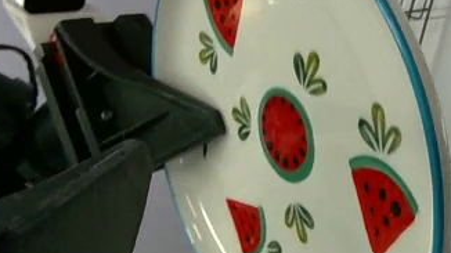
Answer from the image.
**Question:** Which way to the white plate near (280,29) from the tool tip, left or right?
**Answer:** I'm going with left.

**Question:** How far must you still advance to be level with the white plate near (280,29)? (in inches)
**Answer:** 3.1 inches along the approach axis.

